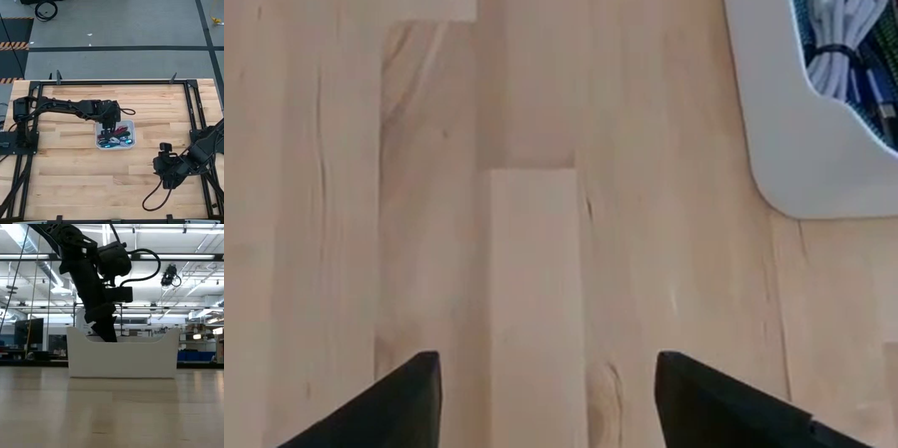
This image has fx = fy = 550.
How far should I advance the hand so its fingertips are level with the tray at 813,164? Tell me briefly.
The tray at 813,164 is 4.9 inches ahead.
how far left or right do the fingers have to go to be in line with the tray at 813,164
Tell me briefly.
Roughly 4.5 inches to the right.
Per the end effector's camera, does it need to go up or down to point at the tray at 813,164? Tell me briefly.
Up, toward the tray at 813,164.
